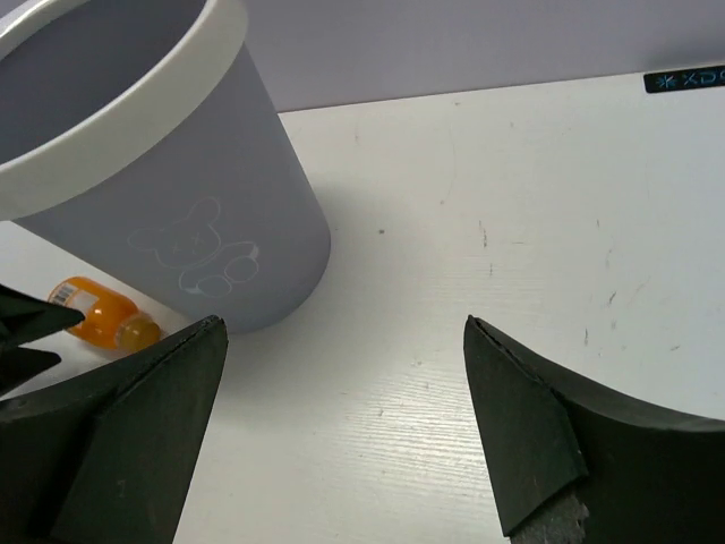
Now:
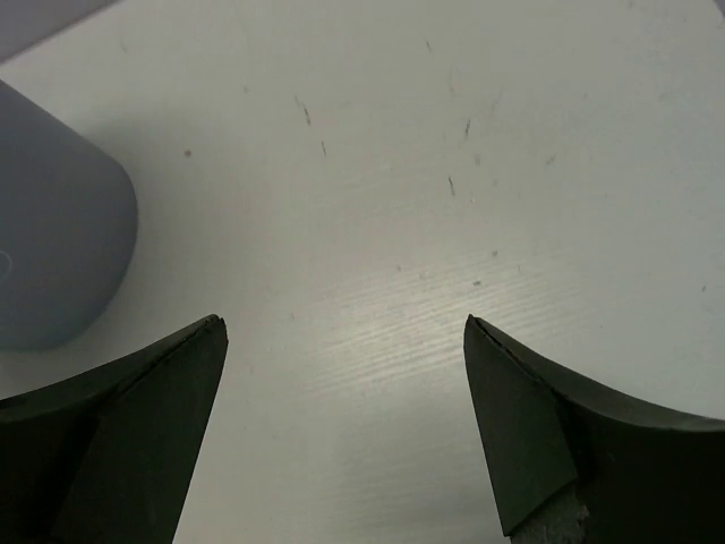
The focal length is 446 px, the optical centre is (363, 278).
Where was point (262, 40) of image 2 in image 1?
[466, 171]
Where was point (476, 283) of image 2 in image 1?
hidden
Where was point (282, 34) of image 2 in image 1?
[483, 173]
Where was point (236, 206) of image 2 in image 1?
[407, 286]
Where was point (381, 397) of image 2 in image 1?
[480, 476]
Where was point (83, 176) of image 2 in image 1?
[312, 225]
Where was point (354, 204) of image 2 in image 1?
[502, 320]
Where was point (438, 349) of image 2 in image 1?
hidden
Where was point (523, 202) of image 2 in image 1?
[643, 371]
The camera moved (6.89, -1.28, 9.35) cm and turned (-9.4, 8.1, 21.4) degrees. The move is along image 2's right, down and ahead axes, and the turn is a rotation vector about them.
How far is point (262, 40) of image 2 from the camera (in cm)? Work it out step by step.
In image 1: (466, 171)
Lens distortion: small
With the camera's turn undone = (466, 171) rotated by (9.4, -8.1, -21.4) degrees = (345, 73)
Shift in x = 345 − 262 = 83 px
Pixels from centre = 345 − 363 = -18 px
Depth = (focal length × move right − pixels from centre × move ahead) / shift = (446 × 6.89 − (-18) × 9.35) / 83 = (3072.94 − (-168.3)) / 83 = 3241.24 / 83 = 39.1 cm
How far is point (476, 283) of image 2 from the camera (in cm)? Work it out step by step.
In image 1: hidden, so can't triangulate
Depth ≈ 27.6 cm
